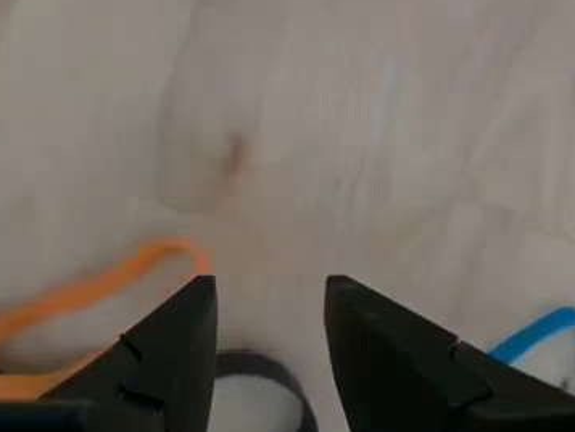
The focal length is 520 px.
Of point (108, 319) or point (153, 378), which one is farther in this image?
point (108, 319)

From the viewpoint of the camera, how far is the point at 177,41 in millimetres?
145

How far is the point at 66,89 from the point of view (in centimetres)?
14.1

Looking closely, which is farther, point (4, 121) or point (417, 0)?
point (417, 0)

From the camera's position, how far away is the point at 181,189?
0.496 feet

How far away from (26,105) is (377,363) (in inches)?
4.62

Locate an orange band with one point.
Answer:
[74, 303]

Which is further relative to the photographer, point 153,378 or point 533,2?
point 533,2

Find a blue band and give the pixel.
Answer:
[546, 347]

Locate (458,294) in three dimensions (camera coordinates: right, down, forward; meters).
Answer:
(0.053, 0.025, 0.173)

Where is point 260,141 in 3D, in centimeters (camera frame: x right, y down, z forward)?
(-0.9, -2.2, 15.4)

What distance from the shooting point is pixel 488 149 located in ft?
0.555

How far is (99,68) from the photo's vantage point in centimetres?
14.2

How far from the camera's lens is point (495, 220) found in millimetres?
173

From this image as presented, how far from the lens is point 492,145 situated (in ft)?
0.555

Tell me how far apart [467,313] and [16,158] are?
0.479ft

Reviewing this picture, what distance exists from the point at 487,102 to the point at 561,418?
0.136 metres

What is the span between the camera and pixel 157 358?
0.068 m

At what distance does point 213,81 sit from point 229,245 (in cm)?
4.9
